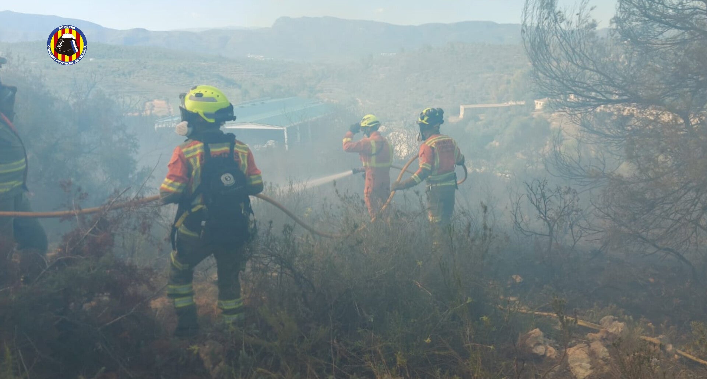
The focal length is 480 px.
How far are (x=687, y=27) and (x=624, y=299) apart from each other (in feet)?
16.8

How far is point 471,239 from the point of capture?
4.63 m

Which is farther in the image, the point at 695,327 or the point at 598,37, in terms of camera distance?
the point at 598,37

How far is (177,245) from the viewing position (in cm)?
402

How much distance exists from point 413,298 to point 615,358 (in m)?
1.50

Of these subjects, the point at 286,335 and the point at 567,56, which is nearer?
the point at 286,335

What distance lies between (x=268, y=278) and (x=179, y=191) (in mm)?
1119

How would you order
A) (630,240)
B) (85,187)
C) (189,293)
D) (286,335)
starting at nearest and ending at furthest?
1. (286,335)
2. (189,293)
3. (630,240)
4. (85,187)

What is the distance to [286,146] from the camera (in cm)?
1563

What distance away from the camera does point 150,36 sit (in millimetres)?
45750

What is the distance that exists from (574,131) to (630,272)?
15.7m

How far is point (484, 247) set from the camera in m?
4.71

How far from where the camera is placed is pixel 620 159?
11.9m

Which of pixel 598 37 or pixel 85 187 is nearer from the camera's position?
pixel 85 187

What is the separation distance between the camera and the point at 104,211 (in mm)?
4004

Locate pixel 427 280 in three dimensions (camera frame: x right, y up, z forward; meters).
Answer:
(0.67, -0.82, 4.30)

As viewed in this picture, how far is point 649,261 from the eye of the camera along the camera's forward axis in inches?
326

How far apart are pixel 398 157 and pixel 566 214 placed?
9.23 metres

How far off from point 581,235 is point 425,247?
132 inches

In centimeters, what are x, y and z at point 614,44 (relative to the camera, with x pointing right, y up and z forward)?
(655, 364, 1200)

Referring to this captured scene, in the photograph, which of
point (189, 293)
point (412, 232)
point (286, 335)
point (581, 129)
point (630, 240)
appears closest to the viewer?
point (286, 335)

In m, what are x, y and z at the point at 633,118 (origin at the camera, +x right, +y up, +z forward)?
(6.16, 1.55, 10.51)

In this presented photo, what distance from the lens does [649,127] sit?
26.6ft
